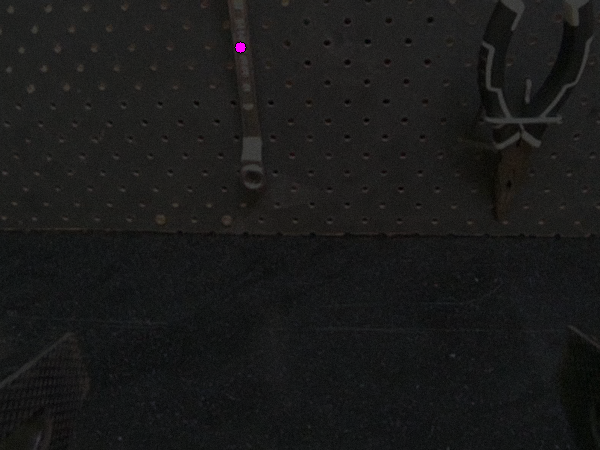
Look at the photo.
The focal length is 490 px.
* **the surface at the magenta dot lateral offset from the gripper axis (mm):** left 60
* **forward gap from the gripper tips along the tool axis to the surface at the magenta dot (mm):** 246
